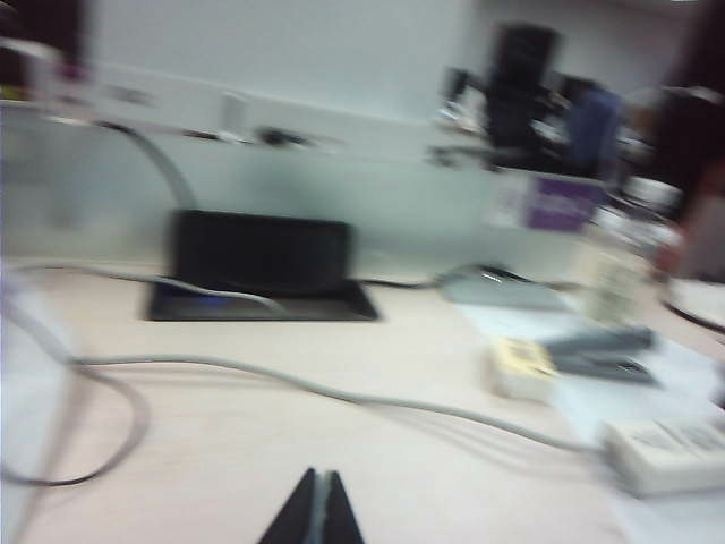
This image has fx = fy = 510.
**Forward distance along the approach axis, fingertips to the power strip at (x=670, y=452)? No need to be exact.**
9 in

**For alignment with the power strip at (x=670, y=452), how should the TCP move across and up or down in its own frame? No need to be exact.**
9 in right / 9 in down

